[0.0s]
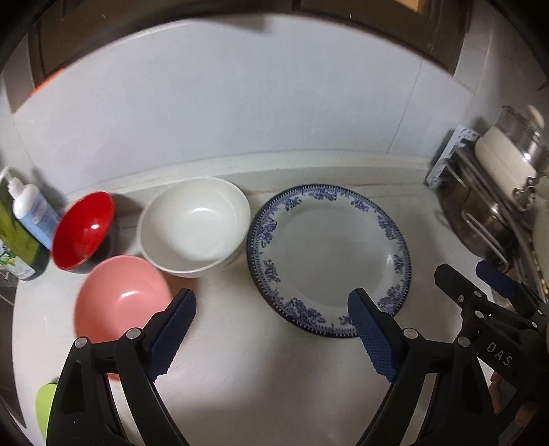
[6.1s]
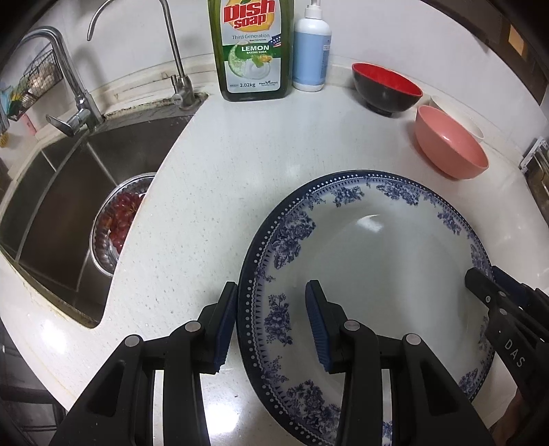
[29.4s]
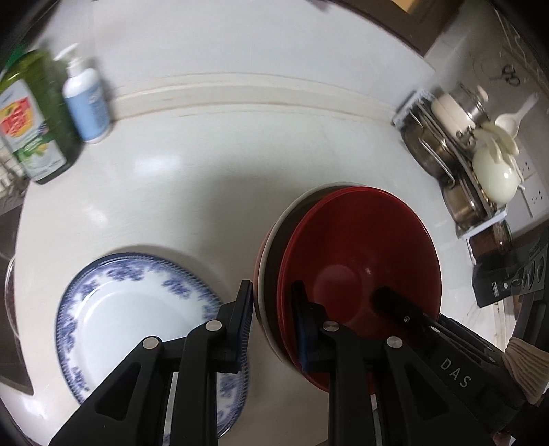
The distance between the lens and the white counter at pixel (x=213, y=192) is 25.7 cm.
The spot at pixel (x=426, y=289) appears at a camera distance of 12.2 cm.
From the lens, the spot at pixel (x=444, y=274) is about 32.5 cm away.
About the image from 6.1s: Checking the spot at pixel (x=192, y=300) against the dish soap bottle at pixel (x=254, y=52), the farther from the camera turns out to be the dish soap bottle at pixel (x=254, y=52).
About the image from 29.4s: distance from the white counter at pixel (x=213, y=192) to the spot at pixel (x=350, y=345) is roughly 23.7 cm
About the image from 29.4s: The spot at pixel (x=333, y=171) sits 33.1 cm from the camera.
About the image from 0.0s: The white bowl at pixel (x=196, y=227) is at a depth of 26.0 cm.
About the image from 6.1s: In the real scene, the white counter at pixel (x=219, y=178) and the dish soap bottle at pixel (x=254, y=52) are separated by 18.3 cm, point to point.
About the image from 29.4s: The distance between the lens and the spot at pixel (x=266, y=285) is 10.3 cm.
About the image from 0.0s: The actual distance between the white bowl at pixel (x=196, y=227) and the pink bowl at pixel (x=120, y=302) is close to 13.6 cm.
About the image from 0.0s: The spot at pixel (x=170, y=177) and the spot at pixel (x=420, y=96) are 38.9 cm apart.
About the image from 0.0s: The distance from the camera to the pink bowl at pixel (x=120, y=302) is 18.3 cm.
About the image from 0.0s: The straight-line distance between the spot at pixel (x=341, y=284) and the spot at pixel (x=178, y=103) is 27.9 cm.
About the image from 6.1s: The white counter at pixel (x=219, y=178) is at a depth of 19.4 cm.
